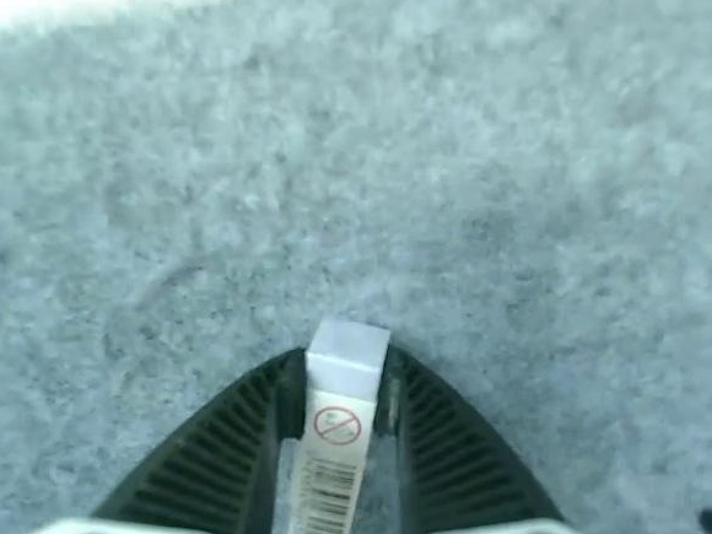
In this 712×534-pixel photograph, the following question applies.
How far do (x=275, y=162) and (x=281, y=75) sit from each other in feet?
0.056

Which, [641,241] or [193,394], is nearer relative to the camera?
[641,241]

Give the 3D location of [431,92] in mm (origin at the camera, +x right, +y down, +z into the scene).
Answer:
(15, -34, 107)

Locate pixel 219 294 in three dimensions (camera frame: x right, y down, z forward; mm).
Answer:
(-31, 6, 125)

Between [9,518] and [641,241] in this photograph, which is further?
[9,518]

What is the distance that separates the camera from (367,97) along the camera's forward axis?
108 millimetres

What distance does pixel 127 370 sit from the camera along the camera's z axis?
0.441ft

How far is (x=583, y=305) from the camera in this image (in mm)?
120

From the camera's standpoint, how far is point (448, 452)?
0.310 ft

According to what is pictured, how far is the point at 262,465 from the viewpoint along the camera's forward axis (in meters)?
0.094

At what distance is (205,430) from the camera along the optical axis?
98 mm

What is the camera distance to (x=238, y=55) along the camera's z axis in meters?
0.107

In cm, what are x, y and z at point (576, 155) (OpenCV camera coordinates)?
(4.4, -2.2, 10.9)

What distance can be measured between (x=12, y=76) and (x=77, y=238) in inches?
1.36

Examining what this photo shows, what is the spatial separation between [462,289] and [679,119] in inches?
2.11

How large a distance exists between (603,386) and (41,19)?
142 millimetres

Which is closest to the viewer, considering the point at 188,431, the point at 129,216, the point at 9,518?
the point at 188,431

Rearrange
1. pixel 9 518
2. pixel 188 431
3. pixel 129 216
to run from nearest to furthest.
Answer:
pixel 188 431 → pixel 129 216 → pixel 9 518

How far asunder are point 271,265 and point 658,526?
0.396 feet

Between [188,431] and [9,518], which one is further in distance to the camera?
[9,518]

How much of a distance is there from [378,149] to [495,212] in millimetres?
28

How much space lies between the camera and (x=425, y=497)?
8.5 centimetres

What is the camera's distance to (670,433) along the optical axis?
0.132 metres
